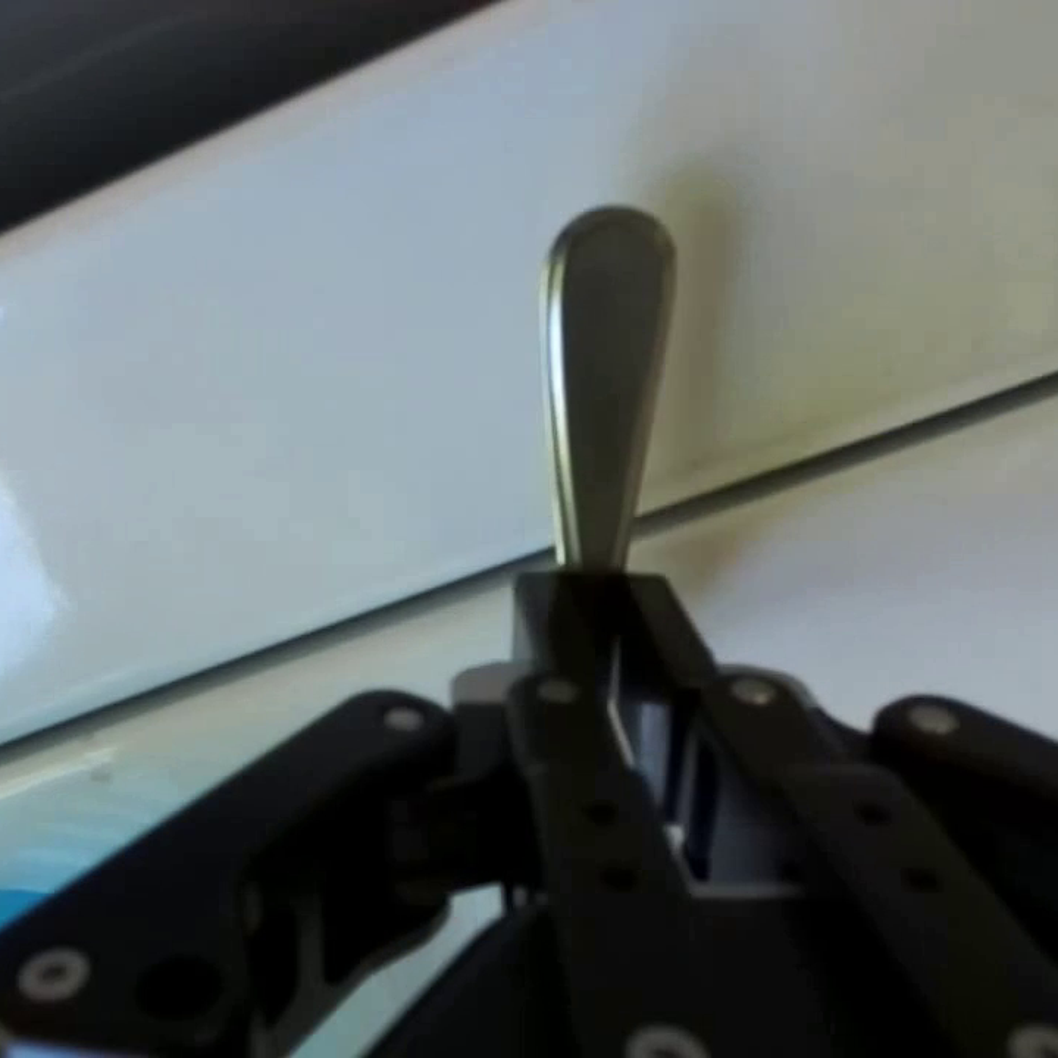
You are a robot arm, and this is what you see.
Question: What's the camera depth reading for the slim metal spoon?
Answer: approx. 15.8 cm

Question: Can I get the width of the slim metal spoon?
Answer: approx. 1.6 cm

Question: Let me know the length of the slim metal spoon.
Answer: approx. 5.4 cm

